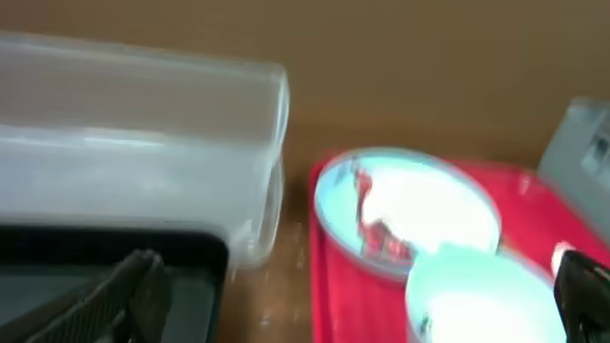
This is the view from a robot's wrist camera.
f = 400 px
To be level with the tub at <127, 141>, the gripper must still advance thirty-two centimetres.
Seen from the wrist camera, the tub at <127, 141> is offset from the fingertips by twenty-six centimetres to the left.
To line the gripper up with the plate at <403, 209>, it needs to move four centimetres to the right.
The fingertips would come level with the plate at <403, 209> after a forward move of twenty-seven centimetres.
